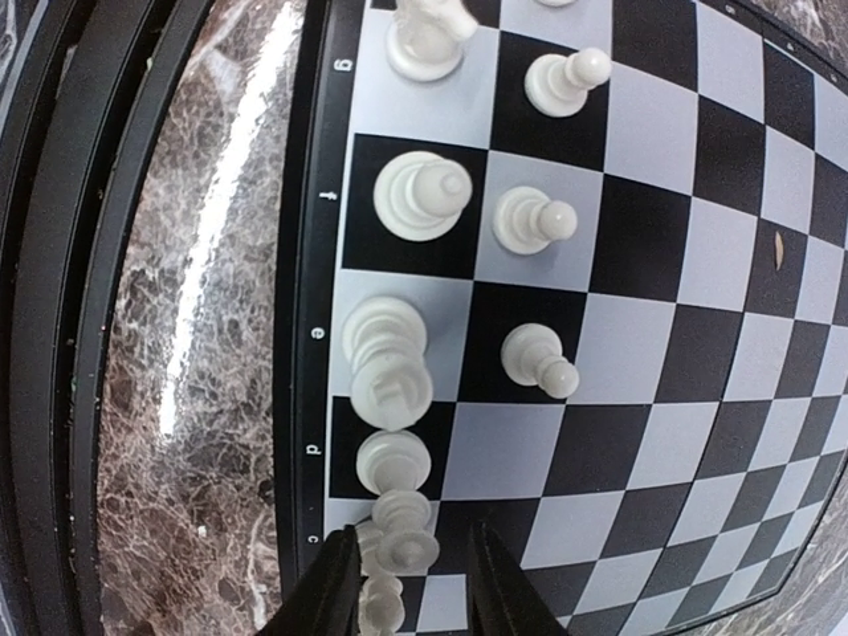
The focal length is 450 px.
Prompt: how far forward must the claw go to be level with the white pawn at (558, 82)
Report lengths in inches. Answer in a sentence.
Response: The approach-axis offset between the TCP and the white pawn at (558, 82) is 1.6 inches.

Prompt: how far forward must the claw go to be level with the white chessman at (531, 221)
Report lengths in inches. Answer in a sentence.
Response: The approach-axis offset between the TCP and the white chessman at (531, 221) is 1.1 inches.

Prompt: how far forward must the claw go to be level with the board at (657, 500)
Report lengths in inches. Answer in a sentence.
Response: The approach-axis offset between the TCP and the board at (657, 500) is 1.3 inches.

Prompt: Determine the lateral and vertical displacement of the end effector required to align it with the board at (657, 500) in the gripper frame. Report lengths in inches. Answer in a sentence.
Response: Aligning the claw with the board at (657, 500) in the gripper's frame takes 3.4 inches to the right and 1.1 inches down.

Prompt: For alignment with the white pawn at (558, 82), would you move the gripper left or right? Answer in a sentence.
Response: With the gripper as reference, the white pawn at (558, 82) sits to the right.

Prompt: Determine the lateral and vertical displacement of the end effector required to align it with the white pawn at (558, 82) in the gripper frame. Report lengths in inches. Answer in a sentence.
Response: To center the white pawn at (558, 82) on the tool axis, the gripper moves 1.3 inches to the right and 3.8 inches up.

